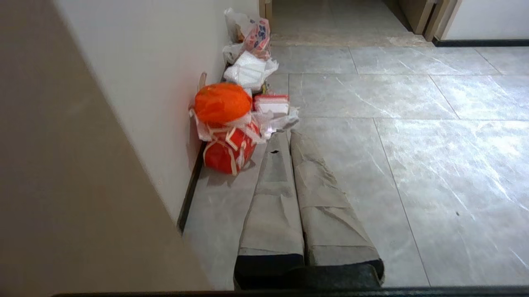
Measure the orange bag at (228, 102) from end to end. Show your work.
Physical span ≈ 19.9 cm
Edges: (194, 104), (251, 102)
Span in pixels = √((251 − 194)² + (104 − 102)²) = 57 px
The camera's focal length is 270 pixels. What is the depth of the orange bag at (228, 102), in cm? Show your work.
Distance from the camera = focal length × physical span / span in pixels = 270 × 19.9 / 57 = 94.3 cm
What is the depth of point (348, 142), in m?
1.19
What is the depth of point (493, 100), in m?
1.37
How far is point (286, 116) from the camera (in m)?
1.24
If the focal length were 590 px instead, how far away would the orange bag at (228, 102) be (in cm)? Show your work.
Distance from the camera = focal length × physical span / span in pixels = 590 × 19.9 / 57 = 206.0 cm
